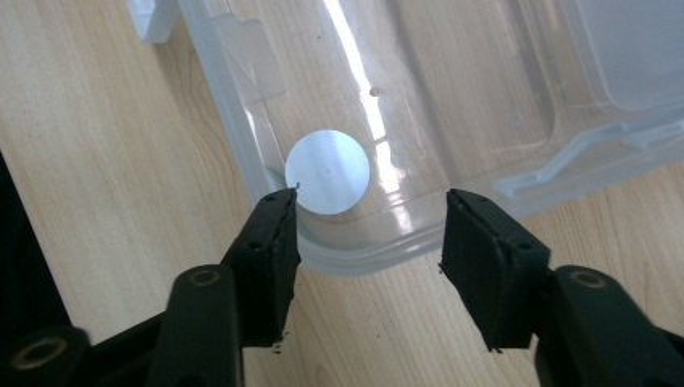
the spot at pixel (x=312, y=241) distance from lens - 21.9 centimeters
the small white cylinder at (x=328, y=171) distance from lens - 21.2 centimeters
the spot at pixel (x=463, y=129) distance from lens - 22.2 centimeters
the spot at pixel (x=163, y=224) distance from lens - 21.6 centimeters
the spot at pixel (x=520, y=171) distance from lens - 22.5 centimeters
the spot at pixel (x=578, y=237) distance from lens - 22.7 centimeters
